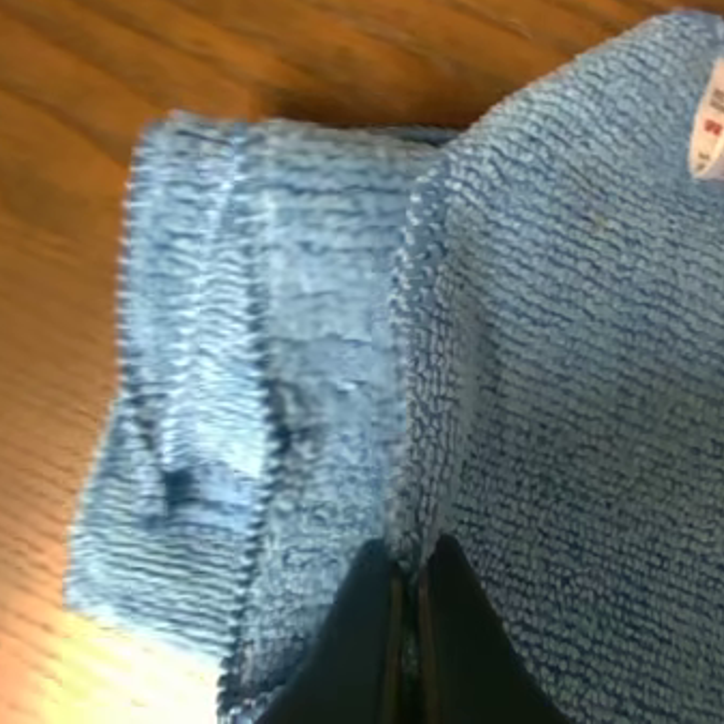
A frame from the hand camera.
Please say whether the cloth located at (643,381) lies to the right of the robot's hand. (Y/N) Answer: Y
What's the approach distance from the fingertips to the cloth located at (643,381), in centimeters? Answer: 3.7
